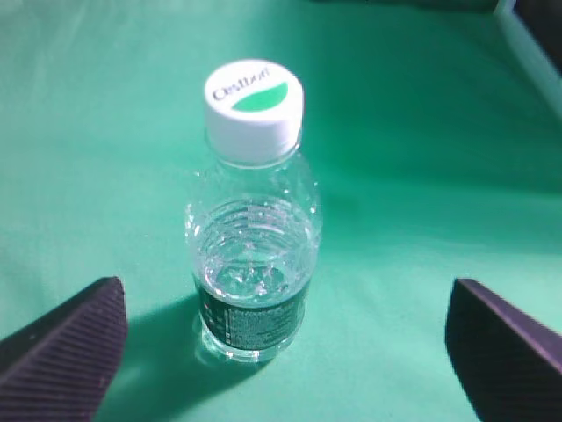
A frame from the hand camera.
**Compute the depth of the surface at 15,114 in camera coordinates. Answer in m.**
0.391m, roughly.

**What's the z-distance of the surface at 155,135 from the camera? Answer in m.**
Somewhere near 0.385m.

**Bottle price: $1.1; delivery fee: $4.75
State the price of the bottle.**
The bottle costs $1.1.

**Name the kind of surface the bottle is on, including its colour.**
A smooth green surface

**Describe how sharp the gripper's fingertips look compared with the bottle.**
The fingertips are blurry, while the bottle is in clearer focus.

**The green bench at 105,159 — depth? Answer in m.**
Estimated at 0.363m.

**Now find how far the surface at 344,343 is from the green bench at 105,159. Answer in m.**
Approximately 0.241m.

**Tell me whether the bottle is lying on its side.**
No, the bottle is standing upright.

